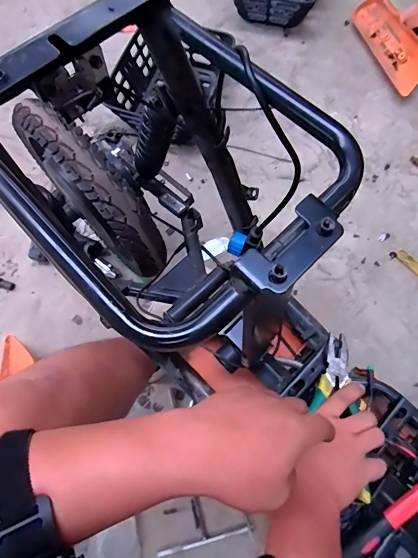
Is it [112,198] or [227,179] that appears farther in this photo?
[112,198]

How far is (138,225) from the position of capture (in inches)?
23.28

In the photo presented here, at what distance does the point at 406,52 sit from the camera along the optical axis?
3.478ft

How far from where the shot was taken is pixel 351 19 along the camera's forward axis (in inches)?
45.27

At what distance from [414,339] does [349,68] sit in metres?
0.826

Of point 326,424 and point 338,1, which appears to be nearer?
point 326,424

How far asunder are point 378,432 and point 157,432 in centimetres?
31.9

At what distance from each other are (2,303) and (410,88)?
1225mm

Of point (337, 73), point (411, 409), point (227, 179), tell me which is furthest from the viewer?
point (337, 73)

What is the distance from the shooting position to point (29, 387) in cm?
35.7

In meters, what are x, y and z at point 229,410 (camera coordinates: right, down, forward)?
(0.015, 0.099, 0.291)

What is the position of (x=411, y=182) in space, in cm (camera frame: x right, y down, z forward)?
(53.6, -25.5, 96.5)

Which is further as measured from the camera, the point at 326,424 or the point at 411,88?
the point at 411,88

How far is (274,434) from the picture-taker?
287mm

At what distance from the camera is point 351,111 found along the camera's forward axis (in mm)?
1043

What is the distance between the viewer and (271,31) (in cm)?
113.6

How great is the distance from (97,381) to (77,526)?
22.4cm

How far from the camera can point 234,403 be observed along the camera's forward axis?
0.300m

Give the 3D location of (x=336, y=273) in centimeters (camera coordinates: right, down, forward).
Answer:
(30.8, -1.4, 90.0)

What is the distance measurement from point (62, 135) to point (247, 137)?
2.073ft

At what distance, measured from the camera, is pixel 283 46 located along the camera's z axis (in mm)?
1123

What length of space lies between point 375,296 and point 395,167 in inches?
14.50

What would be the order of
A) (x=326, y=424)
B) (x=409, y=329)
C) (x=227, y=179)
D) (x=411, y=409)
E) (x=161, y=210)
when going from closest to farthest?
(x=326, y=424), (x=227, y=179), (x=411, y=409), (x=409, y=329), (x=161, y=210)
